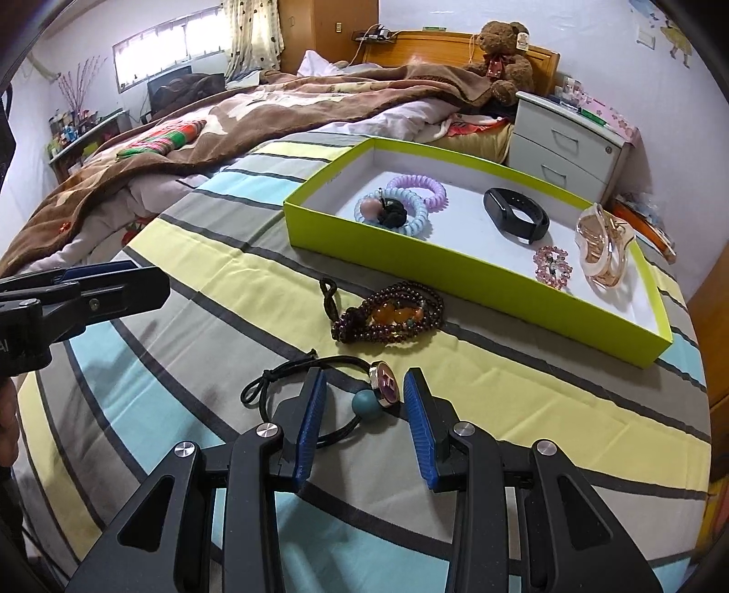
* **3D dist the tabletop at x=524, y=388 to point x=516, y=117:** 1000 mm
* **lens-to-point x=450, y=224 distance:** 198 mm
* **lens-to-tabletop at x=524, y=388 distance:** 121 mm
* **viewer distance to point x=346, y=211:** 208 mm
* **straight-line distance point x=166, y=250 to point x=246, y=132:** 483 mm
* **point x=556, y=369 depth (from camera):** 126 mm
